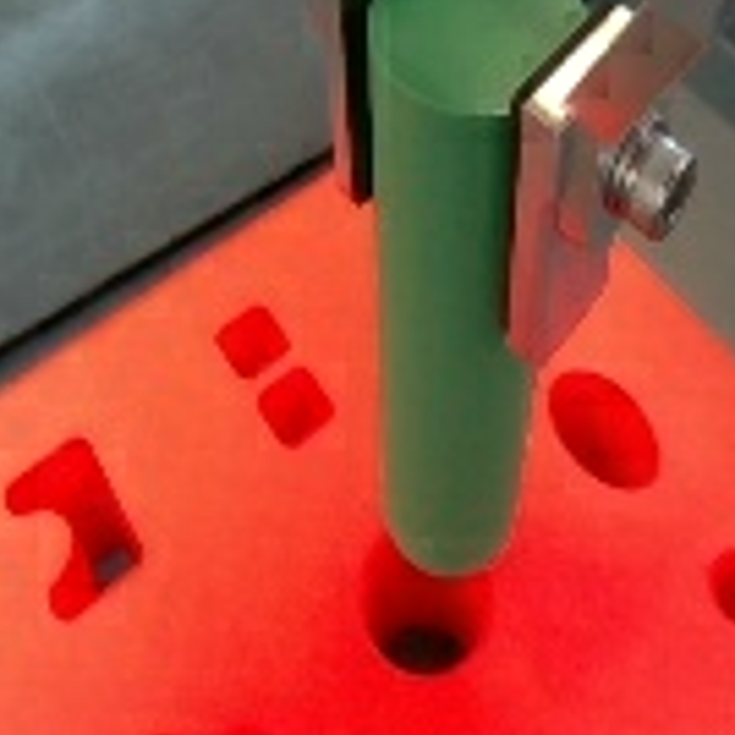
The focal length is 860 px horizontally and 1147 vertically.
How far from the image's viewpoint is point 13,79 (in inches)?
13.15

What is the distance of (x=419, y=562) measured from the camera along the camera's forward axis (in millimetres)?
193

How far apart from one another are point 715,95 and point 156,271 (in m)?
0.264

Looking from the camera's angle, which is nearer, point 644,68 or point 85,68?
point 644,68

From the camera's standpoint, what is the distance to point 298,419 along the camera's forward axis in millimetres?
270

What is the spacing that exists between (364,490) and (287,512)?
22mm

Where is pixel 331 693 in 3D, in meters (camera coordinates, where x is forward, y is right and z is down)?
(0.215, -0.009, 0.062)

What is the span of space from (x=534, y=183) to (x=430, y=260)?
2.4 centimetres

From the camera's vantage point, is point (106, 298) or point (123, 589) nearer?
point (123, 589)

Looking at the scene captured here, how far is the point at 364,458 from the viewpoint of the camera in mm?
249

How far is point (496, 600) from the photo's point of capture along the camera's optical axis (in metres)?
0.225

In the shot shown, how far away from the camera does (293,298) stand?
0.279 metres

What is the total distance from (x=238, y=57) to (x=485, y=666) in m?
0.231

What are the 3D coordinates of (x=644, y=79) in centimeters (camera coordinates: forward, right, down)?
(10.9, 3.6, -2.8)

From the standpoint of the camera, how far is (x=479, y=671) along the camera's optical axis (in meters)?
0.216

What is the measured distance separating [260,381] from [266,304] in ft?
0.078

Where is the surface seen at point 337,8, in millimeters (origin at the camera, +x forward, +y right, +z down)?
(129, -4, -40)

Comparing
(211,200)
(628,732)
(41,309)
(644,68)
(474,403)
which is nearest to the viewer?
(644,68)

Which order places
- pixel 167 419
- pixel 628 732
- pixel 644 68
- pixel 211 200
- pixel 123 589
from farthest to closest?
pixel 211 200
pixel 167 419
pixel 123 589
pixel 628 732
pixel 644 68

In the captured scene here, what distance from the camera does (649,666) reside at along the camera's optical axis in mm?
214

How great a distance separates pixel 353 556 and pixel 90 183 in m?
0.176

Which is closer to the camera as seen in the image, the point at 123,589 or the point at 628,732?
the point at 628,732

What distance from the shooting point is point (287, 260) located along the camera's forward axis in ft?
0.946
